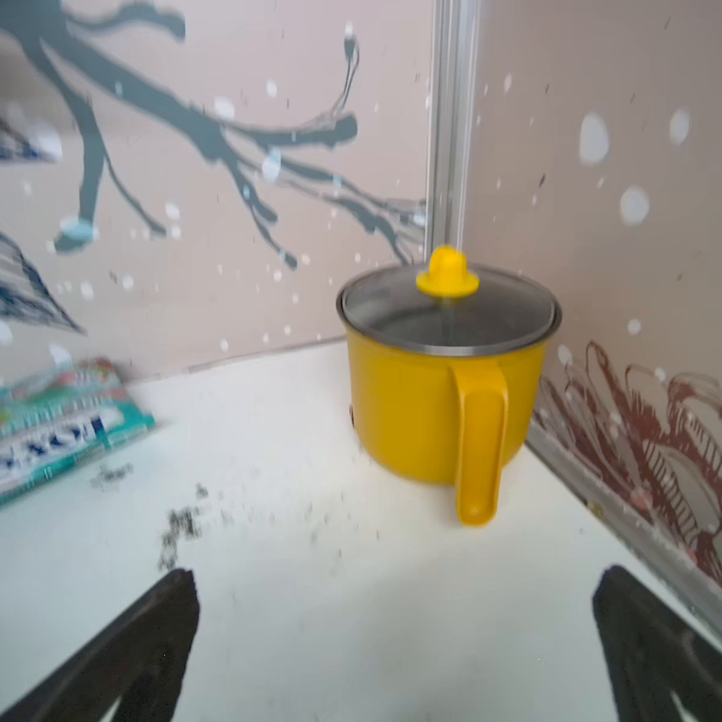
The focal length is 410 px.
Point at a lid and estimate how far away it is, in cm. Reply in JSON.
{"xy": [445, 309], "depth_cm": 28.7}
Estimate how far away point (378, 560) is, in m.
0.27
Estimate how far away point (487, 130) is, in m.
0.45
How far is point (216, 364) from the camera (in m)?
0.47
